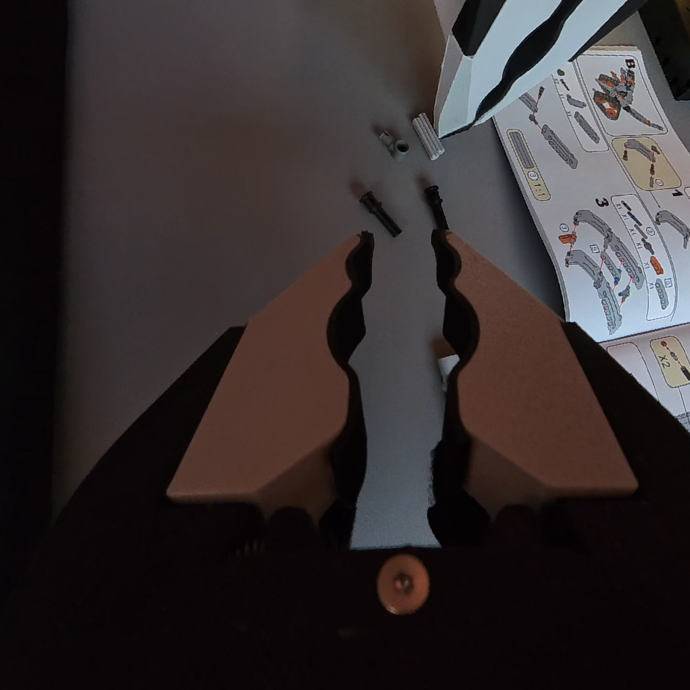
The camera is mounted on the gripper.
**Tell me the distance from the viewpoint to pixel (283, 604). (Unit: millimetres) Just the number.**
55

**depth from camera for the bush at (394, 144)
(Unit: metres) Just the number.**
0.200

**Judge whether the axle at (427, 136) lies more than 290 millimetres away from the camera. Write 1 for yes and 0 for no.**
0

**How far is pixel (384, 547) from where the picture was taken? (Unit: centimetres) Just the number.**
18.4

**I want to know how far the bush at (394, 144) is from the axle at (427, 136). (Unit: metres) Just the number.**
0.020

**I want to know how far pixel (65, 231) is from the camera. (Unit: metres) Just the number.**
0.184

